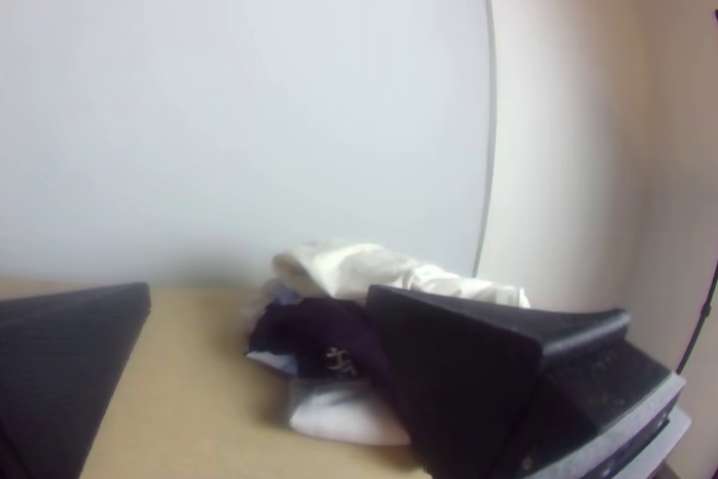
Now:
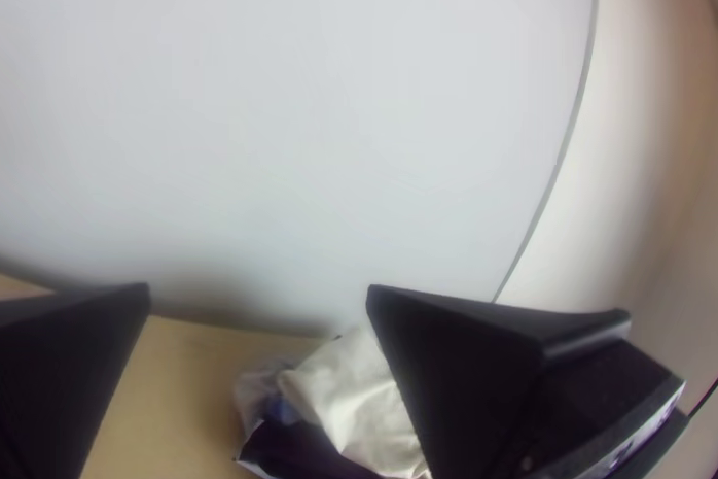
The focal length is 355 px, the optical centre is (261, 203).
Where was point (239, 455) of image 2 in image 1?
[248, 349]
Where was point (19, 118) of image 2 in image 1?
[37, 146]
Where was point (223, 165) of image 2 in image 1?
[206, 156]
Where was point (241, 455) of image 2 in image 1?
[250, 348]
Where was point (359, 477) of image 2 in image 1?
[356, 316]
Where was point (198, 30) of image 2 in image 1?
[172, 56]
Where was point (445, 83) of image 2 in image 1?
[366, 59]
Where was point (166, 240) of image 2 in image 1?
[168, 233]
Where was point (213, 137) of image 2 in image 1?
[195, 134]
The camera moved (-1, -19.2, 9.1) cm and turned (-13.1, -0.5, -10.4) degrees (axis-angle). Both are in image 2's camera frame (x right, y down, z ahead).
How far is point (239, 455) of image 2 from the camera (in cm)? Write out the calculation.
Match in image 1: (248, 349)
Lens distortion: too large to triangulate
Estimated depth: about 29.3 cm
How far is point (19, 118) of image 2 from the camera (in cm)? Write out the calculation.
Match in image 1: (37, 146)
Lens distortion: too large to triangulate
Estimated depth: about 47.8 cm
